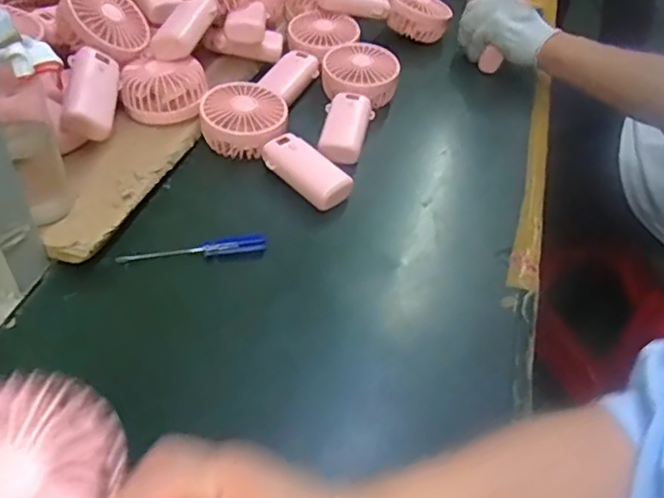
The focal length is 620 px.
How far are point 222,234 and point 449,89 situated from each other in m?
0.38

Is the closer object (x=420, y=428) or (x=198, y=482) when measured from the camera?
(x=198, y=482)

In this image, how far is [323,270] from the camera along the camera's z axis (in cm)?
53.9

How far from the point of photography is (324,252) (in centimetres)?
55.3

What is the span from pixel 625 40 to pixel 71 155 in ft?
4.82

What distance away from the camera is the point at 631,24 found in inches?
59.20

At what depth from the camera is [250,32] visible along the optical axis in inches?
26.76

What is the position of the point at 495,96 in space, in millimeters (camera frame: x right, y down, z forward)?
(202, -188, 764)

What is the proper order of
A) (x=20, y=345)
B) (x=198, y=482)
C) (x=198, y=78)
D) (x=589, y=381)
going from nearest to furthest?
(x=198, y=482) → (x=20, y=345) → (x=198, y=78) → (x=589, y=381)

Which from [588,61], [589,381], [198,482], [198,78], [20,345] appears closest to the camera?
[198,482]

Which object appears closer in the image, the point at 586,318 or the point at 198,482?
the point at 198,482

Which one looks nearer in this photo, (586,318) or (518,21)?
(518,21)

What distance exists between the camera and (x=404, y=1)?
795mm

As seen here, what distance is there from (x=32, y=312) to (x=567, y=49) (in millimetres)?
634

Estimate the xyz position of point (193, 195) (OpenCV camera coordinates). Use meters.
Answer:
(-0.131, -0.051, 0.583)

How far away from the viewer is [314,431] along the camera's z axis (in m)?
0.47

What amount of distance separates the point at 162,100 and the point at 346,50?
223mm

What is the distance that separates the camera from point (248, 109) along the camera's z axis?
618mm

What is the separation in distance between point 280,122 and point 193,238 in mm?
157

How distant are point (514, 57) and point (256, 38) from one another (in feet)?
1.02

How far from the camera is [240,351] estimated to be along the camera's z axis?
0.49m

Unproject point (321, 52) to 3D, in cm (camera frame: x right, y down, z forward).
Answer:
(-1.2, -22.8, 72.0)

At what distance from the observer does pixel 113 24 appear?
2.027ft
